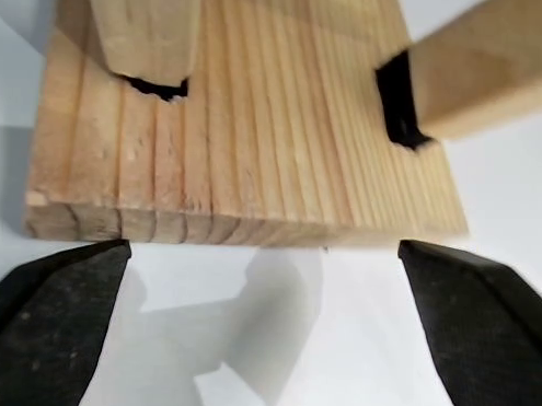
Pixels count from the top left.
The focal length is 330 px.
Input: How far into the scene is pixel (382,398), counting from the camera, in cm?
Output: 12.7 centimetres.
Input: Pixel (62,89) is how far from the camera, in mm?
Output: 92 millimetres.
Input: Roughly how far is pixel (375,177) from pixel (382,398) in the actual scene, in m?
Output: 0.089 metres.
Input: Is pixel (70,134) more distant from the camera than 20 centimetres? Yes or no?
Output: No.
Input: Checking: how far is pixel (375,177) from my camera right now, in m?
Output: 0.136 metres.
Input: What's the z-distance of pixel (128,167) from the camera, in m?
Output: 0.092 metres.
